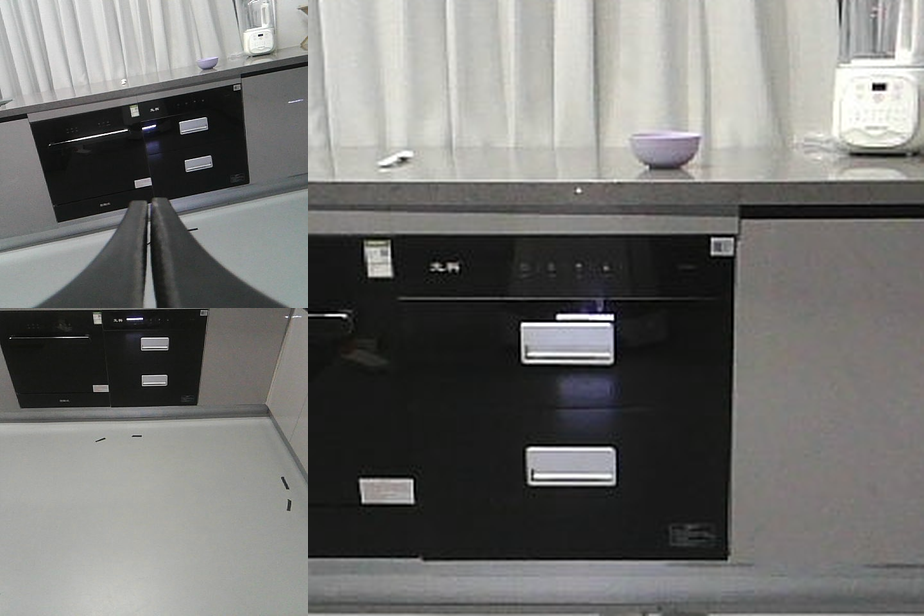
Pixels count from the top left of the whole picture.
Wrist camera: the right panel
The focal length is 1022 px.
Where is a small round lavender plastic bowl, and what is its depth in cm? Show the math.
Location: (666, 149)
Opposite edges: (631, 149), (697, 149)
Size in the image = 697 - 631 = 66 px
True size ≈ 11.7 cm
Depth = focal length * true size / size in the image = 1022 * 11.7 / 66 = 181.2 cm
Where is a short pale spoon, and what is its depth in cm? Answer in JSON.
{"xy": [398, 160], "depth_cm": 197.4}
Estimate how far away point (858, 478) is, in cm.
186.6
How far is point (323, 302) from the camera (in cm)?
177.0
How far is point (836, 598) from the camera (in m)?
1.96
